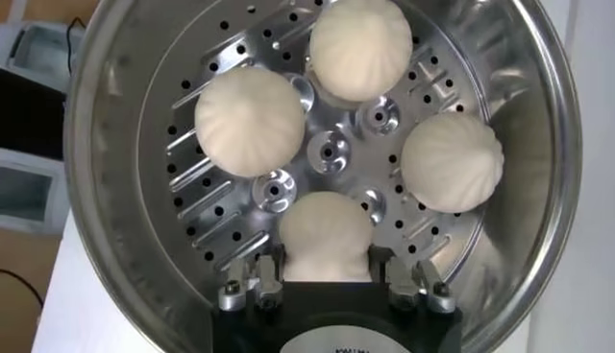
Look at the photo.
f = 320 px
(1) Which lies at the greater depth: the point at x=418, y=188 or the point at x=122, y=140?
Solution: The more distant is the point at x=418, y=188.
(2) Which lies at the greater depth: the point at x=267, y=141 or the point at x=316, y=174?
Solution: The more distant is the point at x=316, y=174.
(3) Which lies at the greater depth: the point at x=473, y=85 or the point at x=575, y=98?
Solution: The more distant is the point at x=473, y=85.
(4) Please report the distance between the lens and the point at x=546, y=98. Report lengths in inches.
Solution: The camera is 8.0 inches from the point at x=546, y=98.
